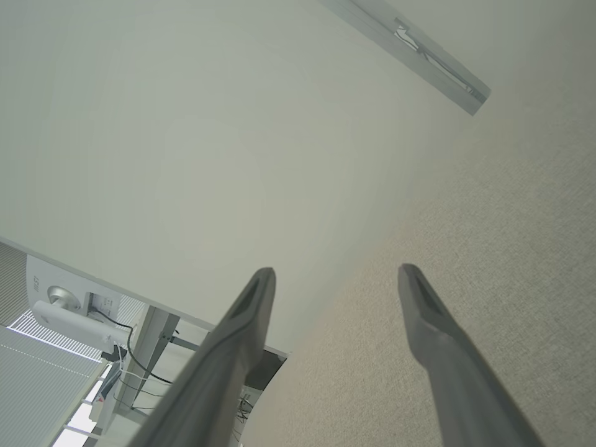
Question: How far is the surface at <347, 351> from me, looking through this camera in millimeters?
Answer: 390 mm

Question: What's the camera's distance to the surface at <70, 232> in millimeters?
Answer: 977 mm

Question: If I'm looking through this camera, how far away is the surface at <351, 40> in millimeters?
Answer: 665 mm

